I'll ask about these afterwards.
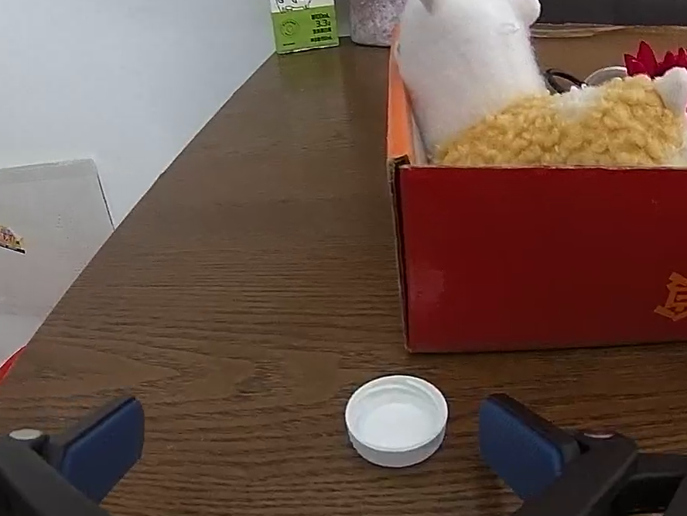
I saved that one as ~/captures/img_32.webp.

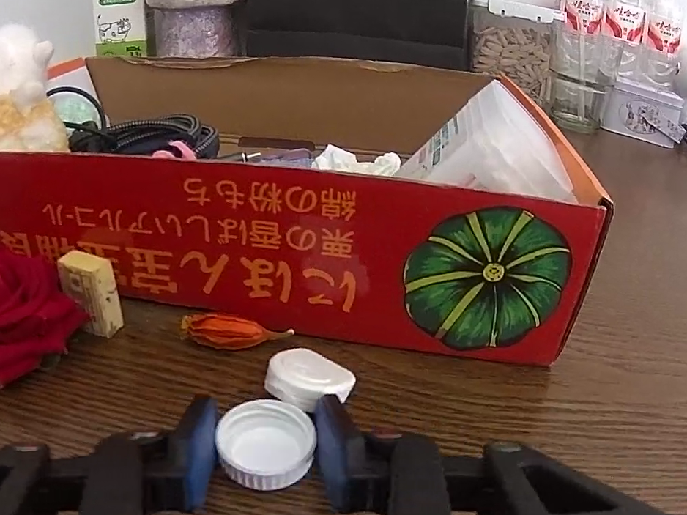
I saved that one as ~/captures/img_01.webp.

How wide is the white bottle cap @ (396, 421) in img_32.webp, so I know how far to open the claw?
The white bottle cap @ (396, 421) in img_32.webp: about 3.0 cm.
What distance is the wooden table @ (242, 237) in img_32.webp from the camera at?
The depth is 28.5 cm.
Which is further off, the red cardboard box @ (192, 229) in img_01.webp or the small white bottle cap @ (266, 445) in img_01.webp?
The red cardboard box is further.
